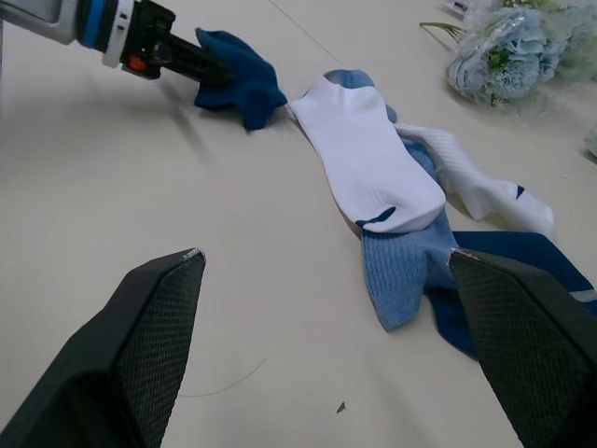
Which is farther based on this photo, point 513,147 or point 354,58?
point 354,58

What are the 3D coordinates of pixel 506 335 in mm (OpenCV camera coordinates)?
(44, 24, 78)

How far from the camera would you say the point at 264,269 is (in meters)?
0.249

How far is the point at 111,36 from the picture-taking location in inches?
11.56

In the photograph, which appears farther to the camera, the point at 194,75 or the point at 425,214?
the point at 194,75

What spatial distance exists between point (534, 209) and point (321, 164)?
0.181 metres

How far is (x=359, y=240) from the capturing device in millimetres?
279

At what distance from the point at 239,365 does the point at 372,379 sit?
7.6 cm

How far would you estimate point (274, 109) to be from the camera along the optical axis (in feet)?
1.228

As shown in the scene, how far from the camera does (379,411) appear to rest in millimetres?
197

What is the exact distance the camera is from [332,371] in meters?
0.209

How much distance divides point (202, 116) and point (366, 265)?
0.725 ft

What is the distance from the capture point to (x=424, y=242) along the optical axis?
0.785 ft

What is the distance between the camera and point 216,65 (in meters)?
0.348

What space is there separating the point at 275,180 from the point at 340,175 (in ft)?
0.189

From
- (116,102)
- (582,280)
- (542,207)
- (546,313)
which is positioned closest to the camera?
(546,313)

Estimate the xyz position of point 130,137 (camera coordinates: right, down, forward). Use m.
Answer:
(-0.150, -0.076, 0.322)

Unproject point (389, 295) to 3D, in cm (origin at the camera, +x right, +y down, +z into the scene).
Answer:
(5.7, 4.5, 23.1)

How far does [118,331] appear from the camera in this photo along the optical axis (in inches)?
2.43

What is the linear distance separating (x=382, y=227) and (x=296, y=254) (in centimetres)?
6.5

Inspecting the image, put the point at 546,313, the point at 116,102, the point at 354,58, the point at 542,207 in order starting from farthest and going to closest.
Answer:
the point at 354,58 > the point at 116,102 > the point at 542,207 > the point at 546,313

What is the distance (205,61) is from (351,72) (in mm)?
165

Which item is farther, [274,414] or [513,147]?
[513,147]
